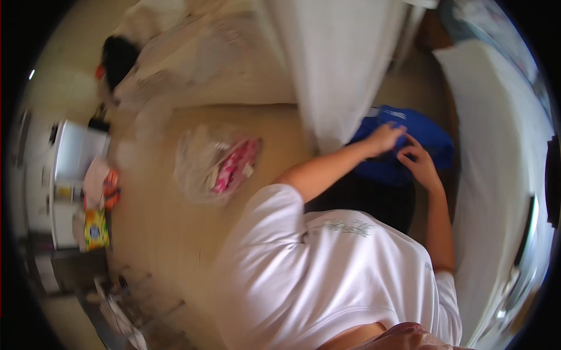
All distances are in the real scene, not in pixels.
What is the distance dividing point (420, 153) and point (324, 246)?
327mm

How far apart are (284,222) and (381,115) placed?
1.523ft

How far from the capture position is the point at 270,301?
140 mm

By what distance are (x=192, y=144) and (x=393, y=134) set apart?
785 millimetres

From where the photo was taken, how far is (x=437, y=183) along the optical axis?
0.296 meters

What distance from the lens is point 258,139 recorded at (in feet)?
2.758

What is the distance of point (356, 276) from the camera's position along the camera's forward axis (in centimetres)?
17.8

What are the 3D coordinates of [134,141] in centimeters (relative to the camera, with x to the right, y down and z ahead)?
(-116.4, -31.1, 100.4)

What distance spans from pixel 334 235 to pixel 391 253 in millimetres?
95

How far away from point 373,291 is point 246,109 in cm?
86.1

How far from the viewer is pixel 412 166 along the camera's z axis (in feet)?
1.121

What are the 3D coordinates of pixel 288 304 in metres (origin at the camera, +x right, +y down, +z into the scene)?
(0.004, 0.115, 0.140)

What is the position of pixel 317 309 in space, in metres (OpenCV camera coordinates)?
(0.032, 0.125, 0.142)

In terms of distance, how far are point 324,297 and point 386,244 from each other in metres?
0.133

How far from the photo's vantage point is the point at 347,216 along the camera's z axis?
0.261 metres

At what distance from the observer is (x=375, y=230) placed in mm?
235

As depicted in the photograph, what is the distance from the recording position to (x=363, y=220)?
247 mm

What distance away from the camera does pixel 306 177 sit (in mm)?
384
